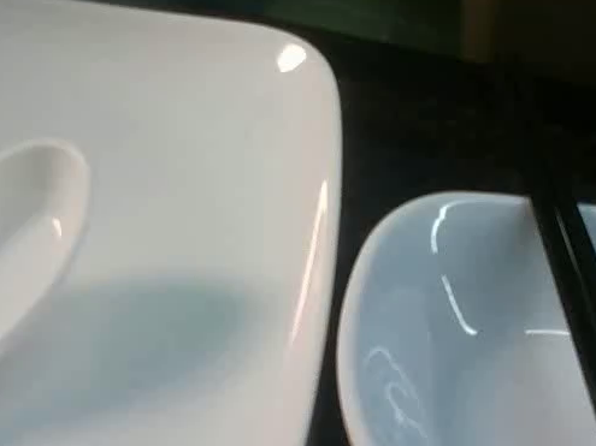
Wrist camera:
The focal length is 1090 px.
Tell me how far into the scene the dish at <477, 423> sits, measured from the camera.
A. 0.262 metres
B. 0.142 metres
A.
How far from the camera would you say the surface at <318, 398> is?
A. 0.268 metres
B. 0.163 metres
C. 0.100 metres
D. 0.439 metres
A.
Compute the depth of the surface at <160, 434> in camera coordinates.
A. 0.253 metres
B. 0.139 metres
A.
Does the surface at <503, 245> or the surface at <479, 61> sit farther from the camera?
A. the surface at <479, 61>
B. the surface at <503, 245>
A.
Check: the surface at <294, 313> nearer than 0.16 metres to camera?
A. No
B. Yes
A.
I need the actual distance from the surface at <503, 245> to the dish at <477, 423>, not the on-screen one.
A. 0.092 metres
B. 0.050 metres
B.
